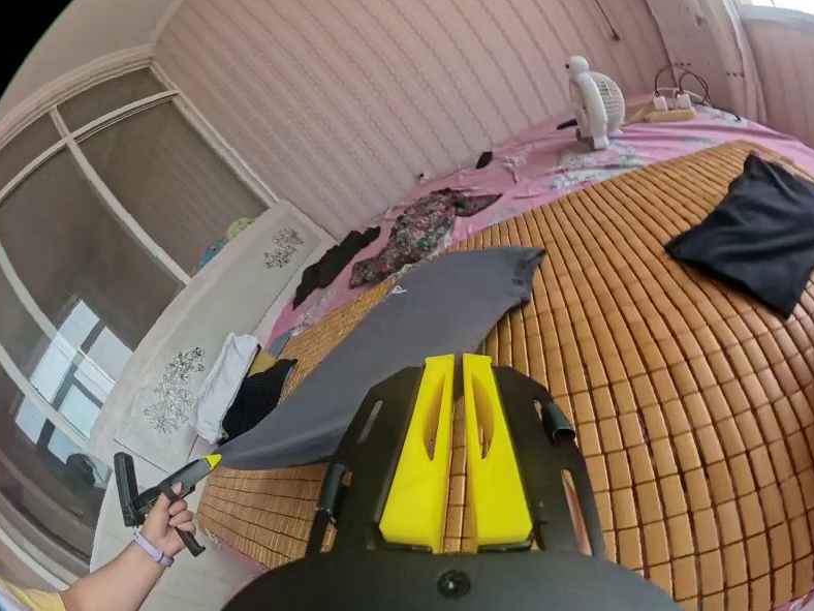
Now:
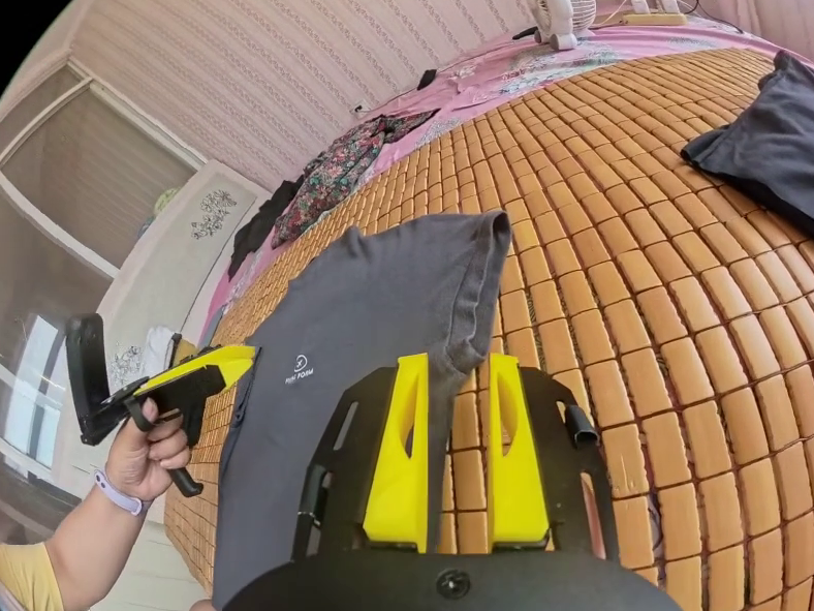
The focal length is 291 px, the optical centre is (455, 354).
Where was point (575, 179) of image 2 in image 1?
[599, 265]
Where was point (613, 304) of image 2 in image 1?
[617, 332]
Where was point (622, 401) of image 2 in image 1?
[621, 374]
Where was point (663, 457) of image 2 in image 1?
[642, 397]
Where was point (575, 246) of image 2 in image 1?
[599, 303]
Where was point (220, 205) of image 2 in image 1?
[289, 242]
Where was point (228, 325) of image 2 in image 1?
[302, 344]
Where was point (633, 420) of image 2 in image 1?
[627, 382]
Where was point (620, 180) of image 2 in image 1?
[627, 266]
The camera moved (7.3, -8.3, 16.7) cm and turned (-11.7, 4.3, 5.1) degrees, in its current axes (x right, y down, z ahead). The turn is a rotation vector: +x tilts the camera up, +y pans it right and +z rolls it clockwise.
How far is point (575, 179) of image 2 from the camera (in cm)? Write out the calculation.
Same point in image 1: (599, 265)
Lens distortion: too large to triangulate
Depth by eye ~ 24.0 cm
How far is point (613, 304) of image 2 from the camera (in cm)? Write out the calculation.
Same point in image 1: (617, 332)
Lens distortion: too large to triangulate
Depth by eye ~ 17.7 cm
